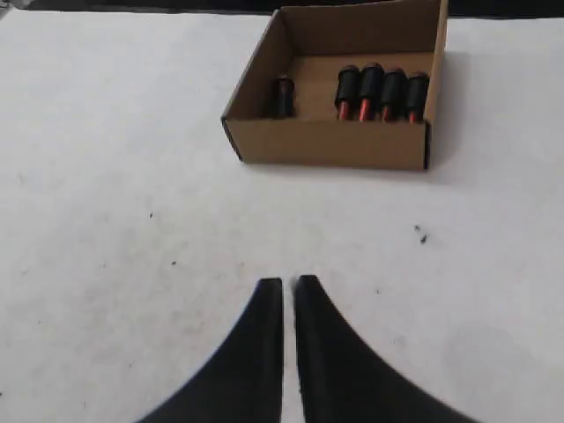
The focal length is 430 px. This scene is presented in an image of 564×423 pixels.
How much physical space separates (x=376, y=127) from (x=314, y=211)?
73mm

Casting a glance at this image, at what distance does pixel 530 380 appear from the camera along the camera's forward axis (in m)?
0.219

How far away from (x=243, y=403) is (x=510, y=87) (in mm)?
351

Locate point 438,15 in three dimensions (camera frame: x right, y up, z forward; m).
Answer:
(0.125, 0.143, 0.351)

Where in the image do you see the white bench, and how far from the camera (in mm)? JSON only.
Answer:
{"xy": [107, 175], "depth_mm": 369}

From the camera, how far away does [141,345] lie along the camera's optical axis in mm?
269

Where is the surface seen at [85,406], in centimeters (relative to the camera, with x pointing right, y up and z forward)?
(-11.4, -12.4, 25.2)

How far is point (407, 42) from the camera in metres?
0.379

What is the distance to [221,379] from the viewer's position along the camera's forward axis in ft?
0.254

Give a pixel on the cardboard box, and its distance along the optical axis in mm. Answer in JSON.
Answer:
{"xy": [335, 142], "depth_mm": 306}

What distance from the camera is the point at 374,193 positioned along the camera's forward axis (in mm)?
308

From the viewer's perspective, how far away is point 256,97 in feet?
1.173

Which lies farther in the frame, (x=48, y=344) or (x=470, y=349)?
(x=48, y=344)

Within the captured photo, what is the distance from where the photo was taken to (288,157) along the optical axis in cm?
33.1

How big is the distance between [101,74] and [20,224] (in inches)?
7.66

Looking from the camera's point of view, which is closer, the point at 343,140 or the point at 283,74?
the point at 343,140

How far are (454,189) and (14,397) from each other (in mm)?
310

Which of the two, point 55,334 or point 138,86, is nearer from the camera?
point 55,334

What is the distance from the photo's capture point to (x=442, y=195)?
296mm
